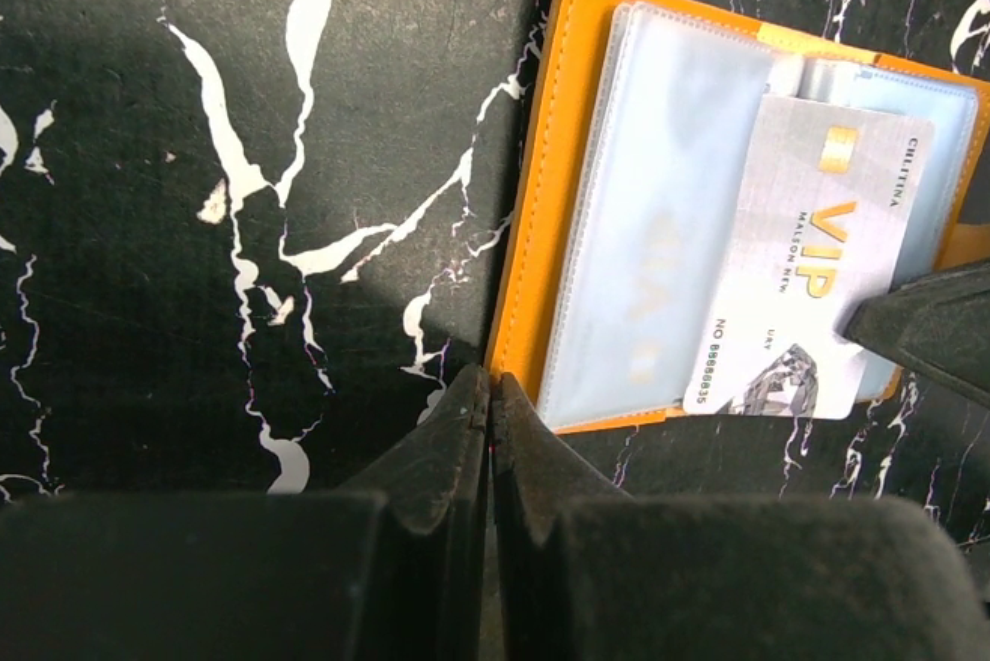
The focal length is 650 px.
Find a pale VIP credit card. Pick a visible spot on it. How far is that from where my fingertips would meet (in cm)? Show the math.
Where the fingertips would meet: at (487, 383), depth: about 14.9 cm
Pale VIP credit card: at (835, 160), depth: about 16.4 cm
Ahead = object depth - fingertip depth = 16.4 - 14.9 = 1.5 cm
Right of the fingertips: about 8.8 cm
Down from the fingertips: about -5.5 cm
Distance = sqrt(ahead^2 + right^2 + down^2) = sqrt(1.5^2 + 8.8^2 + (-5.5)^2) = 10.5 cm
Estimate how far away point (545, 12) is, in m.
0.130
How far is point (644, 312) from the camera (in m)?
0.156
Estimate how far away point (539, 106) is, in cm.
13.0
